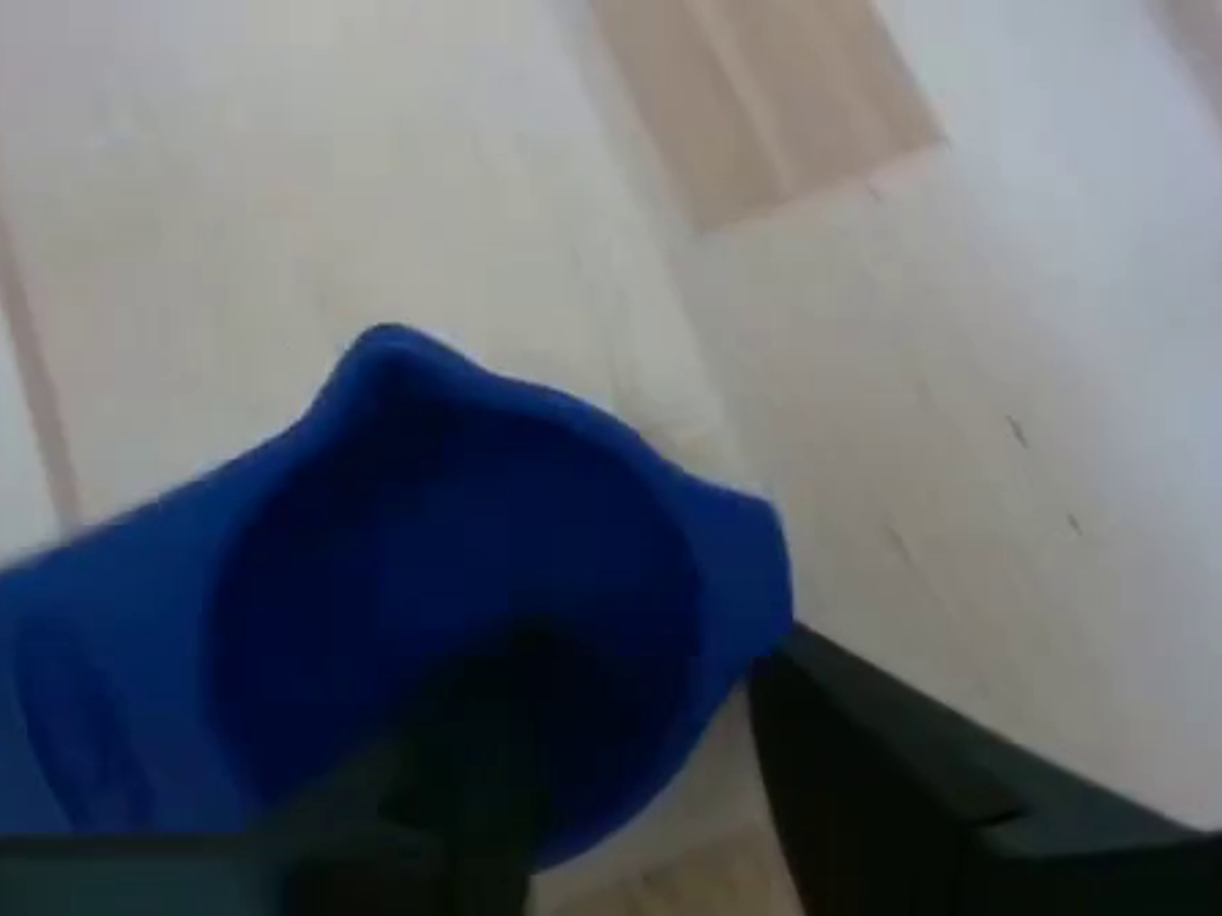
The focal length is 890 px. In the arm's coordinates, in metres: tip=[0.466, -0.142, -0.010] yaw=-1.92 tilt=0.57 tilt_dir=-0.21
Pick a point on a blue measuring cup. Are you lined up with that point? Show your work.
Blue measuring cup: pixel (471, 602)
Spot straight below the gripper: (641, 656)
Error right in the picture ~ -0.019 m
Error up in the picture ~ 0.005 m
Picture right, in the arm's axes = (cos(yaw), sin(yaw)) = (cos(-1.92), sin(-1.92)) = (-0.342, -0.940)
Picture up, in the arm's axes = (-sin(yaw), cos(yaw)) = (0.940, -0.342)
Move = error right * picture right + error up * picture up = -0.019 * (-0.342, -0.940) + 0.005 * (0.940, -0.342) = (0.011, 0.016) m
New position = tip + move = (0.466, -0.142) + (0.011, 0.016) = (0.477, -0.126) m
Length of the move = sqrt(0.011**2 + 0.016**2) = 0.019 m
Lined up (within 0.02 m)? 0.019 < 0.02, so yes
